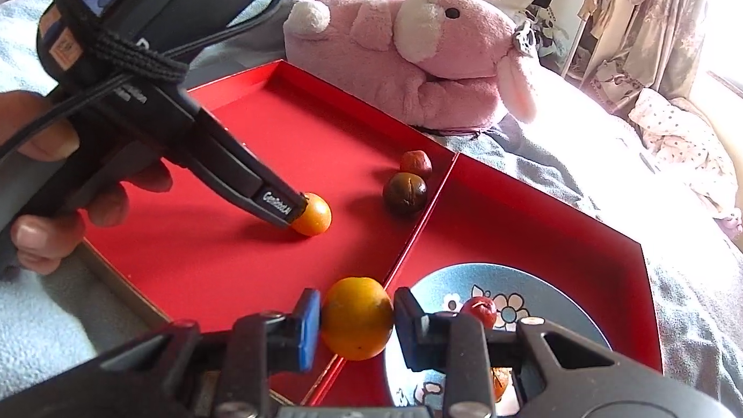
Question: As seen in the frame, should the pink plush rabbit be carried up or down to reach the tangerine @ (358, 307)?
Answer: down

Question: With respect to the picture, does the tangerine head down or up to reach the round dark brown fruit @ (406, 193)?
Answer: up

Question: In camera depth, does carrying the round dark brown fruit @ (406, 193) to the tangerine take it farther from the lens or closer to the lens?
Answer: closer

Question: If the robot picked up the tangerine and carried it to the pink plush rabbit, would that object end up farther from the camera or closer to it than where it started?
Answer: farther

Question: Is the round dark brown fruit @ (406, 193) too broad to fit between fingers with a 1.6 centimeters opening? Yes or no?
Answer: Yes.

